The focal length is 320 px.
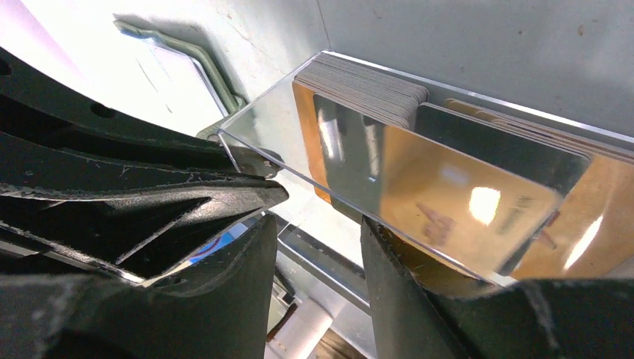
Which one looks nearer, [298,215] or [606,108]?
[606,108]

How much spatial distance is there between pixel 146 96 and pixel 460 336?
18.41 inches

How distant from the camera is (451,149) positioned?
10.5cm

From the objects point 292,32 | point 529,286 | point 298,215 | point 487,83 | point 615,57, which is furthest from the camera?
point 298,215

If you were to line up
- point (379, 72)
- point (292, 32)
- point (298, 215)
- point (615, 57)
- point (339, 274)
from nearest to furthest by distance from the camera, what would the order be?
point (615, 57)
point (379, 72)
point (292, 32)
point (298, 215)
point (339, 274)

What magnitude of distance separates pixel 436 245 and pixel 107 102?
2.558 ft

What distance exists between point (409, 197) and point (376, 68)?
0.058 metres

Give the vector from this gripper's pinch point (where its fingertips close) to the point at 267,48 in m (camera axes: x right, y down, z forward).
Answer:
(-0.028, -0.090, 0.026)

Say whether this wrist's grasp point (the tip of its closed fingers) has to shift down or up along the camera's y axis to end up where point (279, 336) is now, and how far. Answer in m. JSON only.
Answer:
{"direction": "down", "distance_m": 0.306}

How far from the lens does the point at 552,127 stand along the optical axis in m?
0.101

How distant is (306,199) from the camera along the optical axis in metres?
0.299

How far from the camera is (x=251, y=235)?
0.110 m

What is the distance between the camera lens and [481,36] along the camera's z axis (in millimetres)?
98

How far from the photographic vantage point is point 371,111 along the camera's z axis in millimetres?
116

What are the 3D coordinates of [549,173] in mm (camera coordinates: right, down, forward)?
(70, -2, 97)

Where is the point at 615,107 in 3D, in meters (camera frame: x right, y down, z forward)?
(0.082, -0.020, 0.088)

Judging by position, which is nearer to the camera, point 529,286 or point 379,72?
point 529,286

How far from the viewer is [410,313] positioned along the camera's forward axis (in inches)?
2.72

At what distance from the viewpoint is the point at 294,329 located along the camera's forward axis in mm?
667

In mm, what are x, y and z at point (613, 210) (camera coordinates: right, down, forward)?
(86, 9, 93)

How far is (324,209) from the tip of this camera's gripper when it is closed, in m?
0.137

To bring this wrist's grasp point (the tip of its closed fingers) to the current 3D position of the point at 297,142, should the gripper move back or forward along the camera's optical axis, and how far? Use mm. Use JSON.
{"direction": "back", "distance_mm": 24}

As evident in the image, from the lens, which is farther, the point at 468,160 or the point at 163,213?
the point at 163,213

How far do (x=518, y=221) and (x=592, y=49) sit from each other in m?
0.050

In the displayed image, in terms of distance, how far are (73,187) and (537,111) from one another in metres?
0.154

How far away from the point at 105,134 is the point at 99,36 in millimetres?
340

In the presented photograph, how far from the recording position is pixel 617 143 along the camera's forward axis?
0.092m
